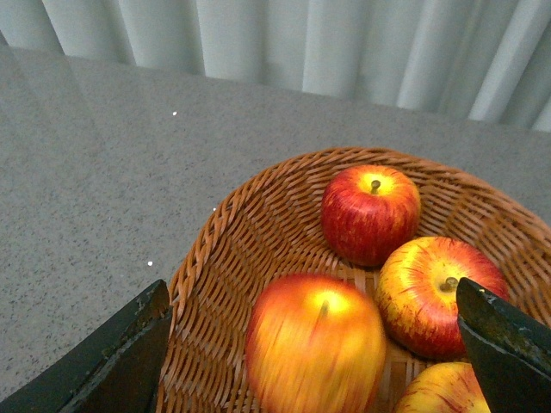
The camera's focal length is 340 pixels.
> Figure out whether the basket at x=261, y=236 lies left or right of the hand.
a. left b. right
a
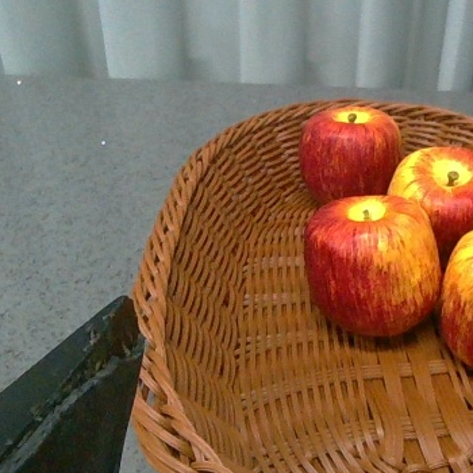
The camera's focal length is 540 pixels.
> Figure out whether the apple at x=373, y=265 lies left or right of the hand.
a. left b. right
b
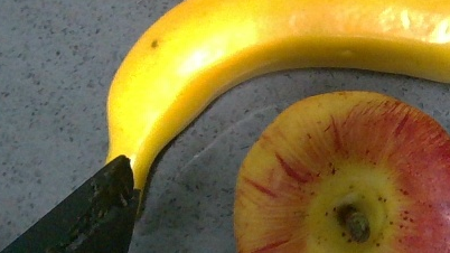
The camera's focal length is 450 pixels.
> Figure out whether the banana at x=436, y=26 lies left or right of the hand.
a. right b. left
a
